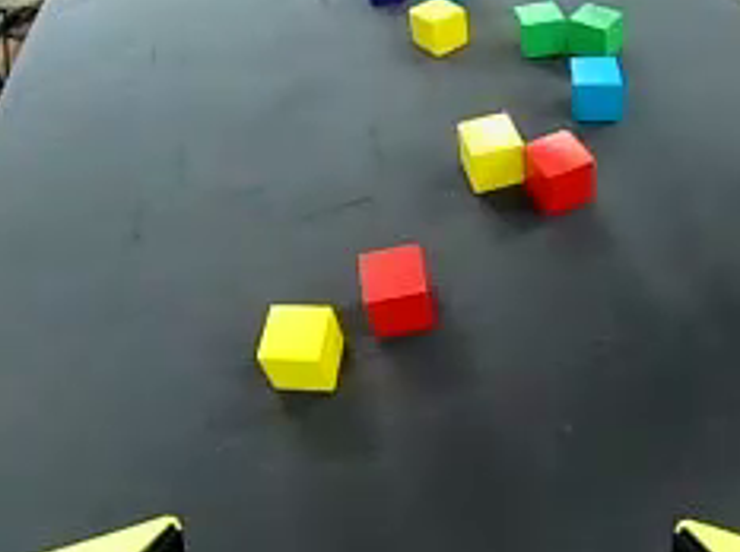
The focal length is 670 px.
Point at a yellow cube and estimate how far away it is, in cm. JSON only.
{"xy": [306, 337], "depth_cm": 30.2}
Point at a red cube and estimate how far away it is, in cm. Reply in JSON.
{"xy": [389, 274], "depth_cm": 31.9}
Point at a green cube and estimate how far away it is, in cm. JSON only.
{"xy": [544, 33], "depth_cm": 44.3}
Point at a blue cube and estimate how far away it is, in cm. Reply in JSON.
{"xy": [595, 74], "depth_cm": 39.2}
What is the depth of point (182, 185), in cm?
42.6
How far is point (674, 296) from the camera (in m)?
0.324
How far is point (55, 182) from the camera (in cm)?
45.5
